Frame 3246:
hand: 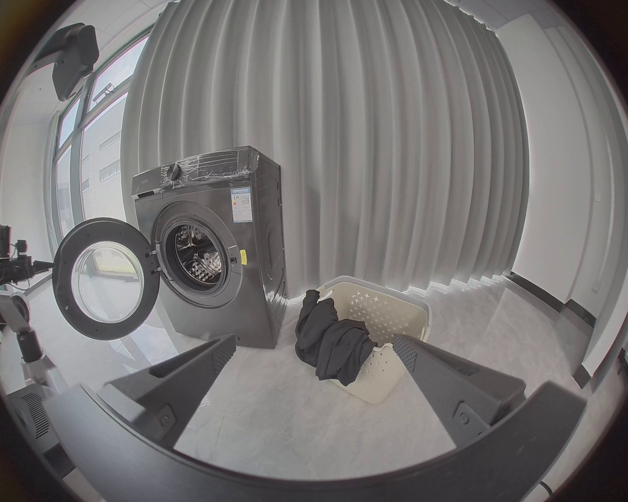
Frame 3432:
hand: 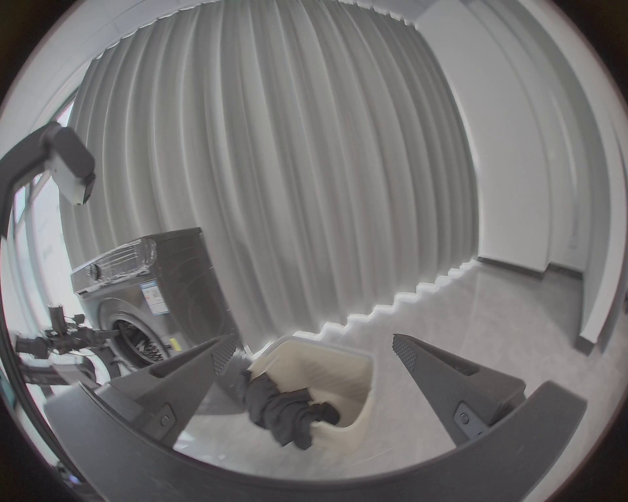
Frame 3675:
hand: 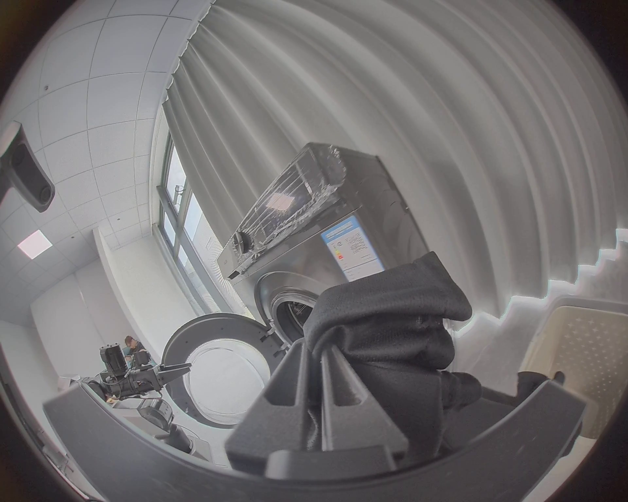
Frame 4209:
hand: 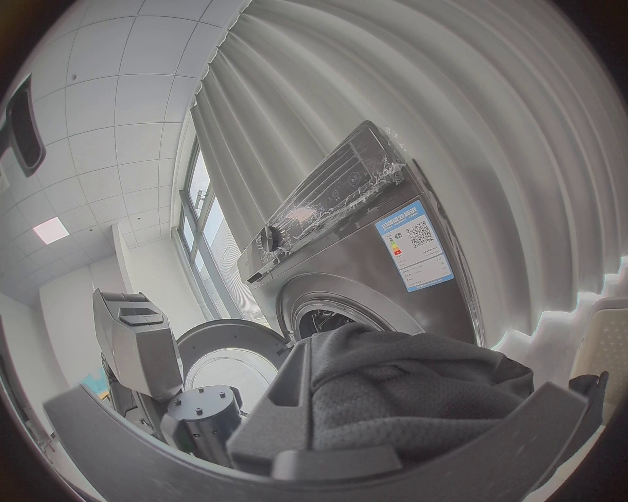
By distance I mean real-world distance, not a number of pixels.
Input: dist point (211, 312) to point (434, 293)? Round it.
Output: approximately 412 centimeters
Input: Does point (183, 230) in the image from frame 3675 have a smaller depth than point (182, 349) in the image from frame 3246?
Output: no
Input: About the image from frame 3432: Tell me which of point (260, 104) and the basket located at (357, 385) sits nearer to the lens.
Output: the basket located at (357, 385)
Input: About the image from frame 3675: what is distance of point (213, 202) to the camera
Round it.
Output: approximately 112 centimeters
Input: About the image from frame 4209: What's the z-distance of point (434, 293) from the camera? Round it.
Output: approximately 20 centimeters
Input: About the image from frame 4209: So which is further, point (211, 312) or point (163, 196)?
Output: point (211, 312)
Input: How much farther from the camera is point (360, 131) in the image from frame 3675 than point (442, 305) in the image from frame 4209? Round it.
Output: 32 centimeters
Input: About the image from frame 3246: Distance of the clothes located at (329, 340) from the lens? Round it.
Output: approximately 43 centimeters
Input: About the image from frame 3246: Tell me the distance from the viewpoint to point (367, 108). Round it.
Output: approximately 73 centimeters
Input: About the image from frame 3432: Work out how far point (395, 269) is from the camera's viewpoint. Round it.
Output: approximately 111 centimeters
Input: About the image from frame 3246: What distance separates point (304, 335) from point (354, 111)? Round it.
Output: approximately 109 centimeters
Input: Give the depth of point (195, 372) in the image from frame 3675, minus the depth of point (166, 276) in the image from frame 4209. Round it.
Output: -256 centimeters
